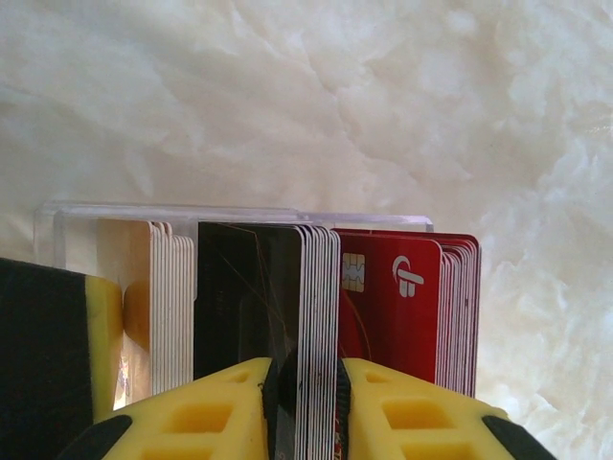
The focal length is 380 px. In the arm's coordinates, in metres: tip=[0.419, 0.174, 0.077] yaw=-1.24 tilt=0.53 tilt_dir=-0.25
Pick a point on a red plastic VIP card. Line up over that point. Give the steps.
Red plastic VIP card: at (390, 270)
Where the gripper would land: (308, 375)
Error right in the picture ≈ 0.023 m
Error up in the picture ≈ 0.026 m
Picture right, in the arm's axes = (cos(yaw), sin(yaw)) = (cos(-1.24), sin(-1.24)) = (0.325, -0.946)
Picture up, in the arm's axes = (-sin(yaw), cos(yaw)) = (0.946, 0.325)
Move = error right × picture right + error up × picture up = 0.023 × (0.325, -0.946) + 0.026 × (0.946, 0.325) = (0.032, -0.013) m
Target = tip + move = (0.419, 0.174) + (0.032, -0.013) = (0.451, 0.161) m
Length of the move = √(0.032² + (-0.013)²) = 0.035 m
Lined up before moving (within 0.02 m)? 0.035 ≥ 0.02, so no
